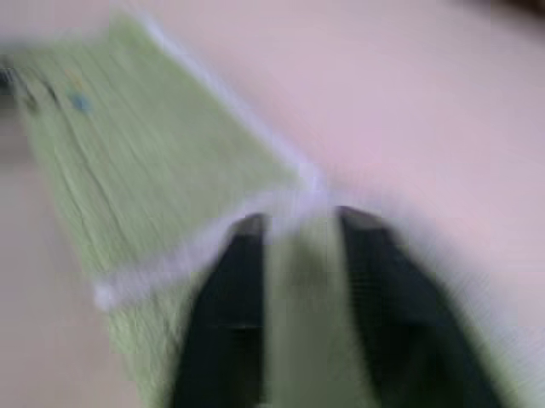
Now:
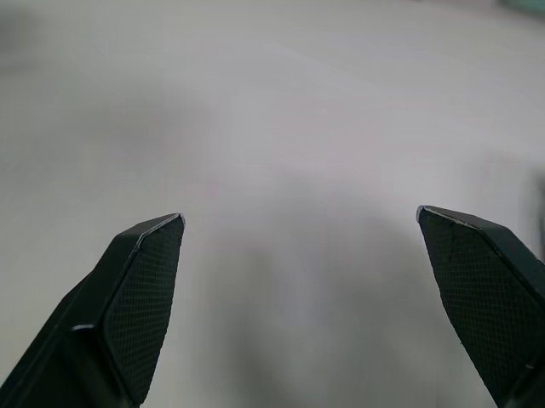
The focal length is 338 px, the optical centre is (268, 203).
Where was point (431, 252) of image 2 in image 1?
on the gripper
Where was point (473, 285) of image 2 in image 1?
on the gripper
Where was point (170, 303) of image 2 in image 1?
on the gripper
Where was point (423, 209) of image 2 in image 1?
on the gripper
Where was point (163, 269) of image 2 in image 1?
on the gripper
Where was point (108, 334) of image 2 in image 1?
on the gripper
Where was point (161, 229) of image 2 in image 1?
on the gripper
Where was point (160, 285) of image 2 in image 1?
on the gripper
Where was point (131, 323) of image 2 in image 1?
on the gripper
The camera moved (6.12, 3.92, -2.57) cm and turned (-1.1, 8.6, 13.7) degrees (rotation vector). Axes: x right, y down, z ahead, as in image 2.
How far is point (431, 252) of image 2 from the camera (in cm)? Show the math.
In image 1: it moves with the camera, so can't triangulate
Estimated depth ≈ 9.4 cm
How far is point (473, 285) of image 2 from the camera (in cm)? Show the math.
In image 1: it moves with the camera, so can't triangulate
Estimated depth ≈ 7.4 cm
